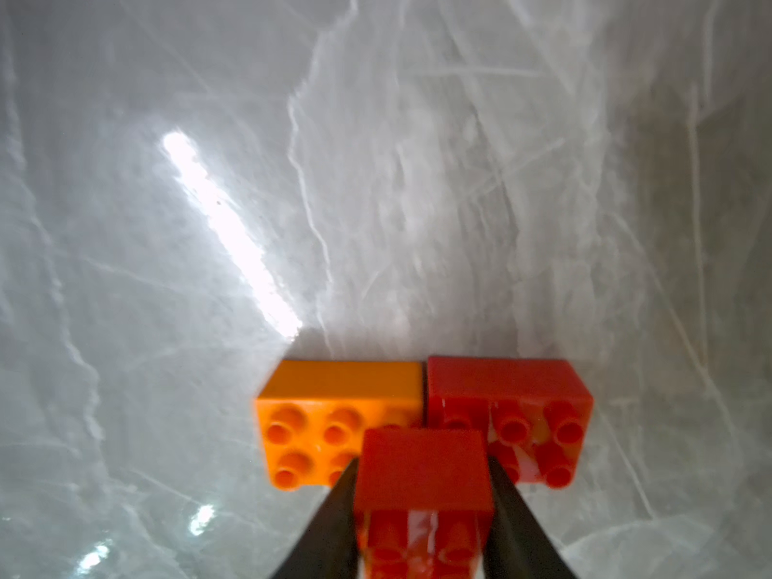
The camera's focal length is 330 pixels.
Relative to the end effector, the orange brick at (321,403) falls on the left.
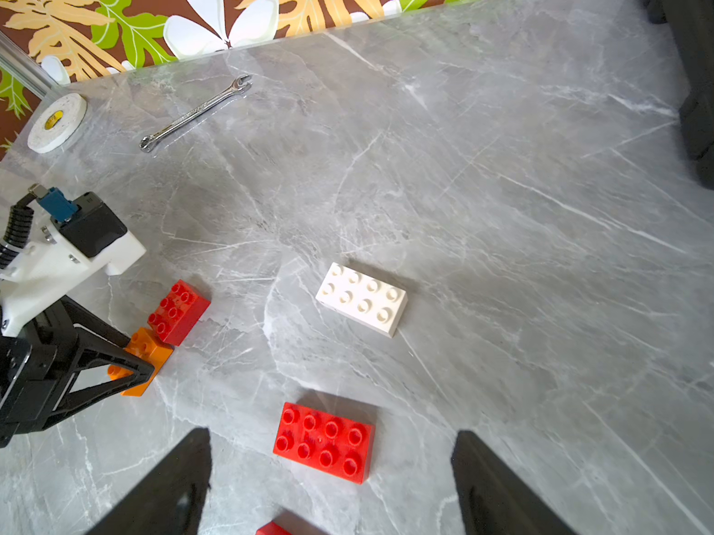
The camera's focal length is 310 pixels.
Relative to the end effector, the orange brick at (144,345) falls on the left.
